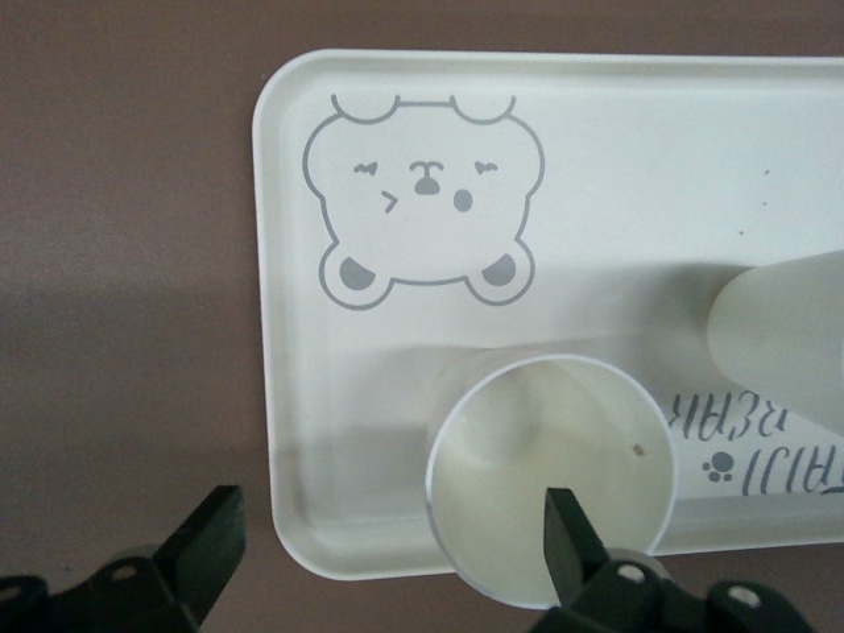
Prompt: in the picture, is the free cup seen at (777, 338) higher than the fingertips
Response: yes

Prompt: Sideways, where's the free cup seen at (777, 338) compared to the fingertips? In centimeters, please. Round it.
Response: right: 14 centimeters

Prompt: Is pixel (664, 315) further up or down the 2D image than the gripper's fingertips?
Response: up

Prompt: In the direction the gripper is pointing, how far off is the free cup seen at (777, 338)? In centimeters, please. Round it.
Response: 3 centimeters

